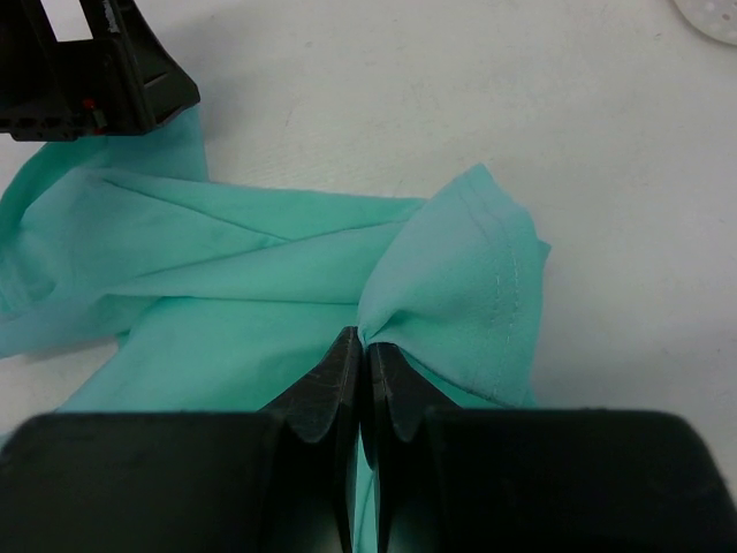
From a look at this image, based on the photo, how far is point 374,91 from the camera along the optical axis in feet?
1.065

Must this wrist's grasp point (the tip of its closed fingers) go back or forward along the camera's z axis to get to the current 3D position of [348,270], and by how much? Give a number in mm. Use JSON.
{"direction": "forward", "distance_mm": 137}

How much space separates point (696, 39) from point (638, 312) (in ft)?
0.627

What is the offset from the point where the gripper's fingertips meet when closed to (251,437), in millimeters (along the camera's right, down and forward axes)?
(-7, -5, -112)

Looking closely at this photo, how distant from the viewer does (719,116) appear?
29.0cm

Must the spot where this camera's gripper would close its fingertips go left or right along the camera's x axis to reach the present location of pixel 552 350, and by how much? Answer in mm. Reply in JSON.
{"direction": "right", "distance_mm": 117}

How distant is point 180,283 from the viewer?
30.0cm

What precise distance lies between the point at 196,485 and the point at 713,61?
1.285 feet

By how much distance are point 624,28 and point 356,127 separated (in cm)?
19.7

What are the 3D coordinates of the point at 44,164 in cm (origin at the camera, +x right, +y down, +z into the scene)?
(-23.5, -8.1, 32.7)

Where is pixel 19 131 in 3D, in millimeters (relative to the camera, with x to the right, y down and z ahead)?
(-194, -80, 250)

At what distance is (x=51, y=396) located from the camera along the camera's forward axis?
1.016 ft

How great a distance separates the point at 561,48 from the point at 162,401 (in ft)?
1.164

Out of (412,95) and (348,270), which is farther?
(412,95)

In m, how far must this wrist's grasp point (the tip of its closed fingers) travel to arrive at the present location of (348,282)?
0.138

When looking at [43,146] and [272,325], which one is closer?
[272,325]

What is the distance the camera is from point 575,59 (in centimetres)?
31.0

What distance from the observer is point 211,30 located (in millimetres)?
352

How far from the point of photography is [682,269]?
0.902 feet

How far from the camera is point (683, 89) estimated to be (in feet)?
0.972

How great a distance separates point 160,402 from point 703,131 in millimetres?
386

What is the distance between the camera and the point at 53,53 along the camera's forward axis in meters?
0.226

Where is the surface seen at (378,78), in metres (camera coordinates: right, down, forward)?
(0.009, -0.142, 0.326)

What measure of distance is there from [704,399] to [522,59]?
9.68 inches
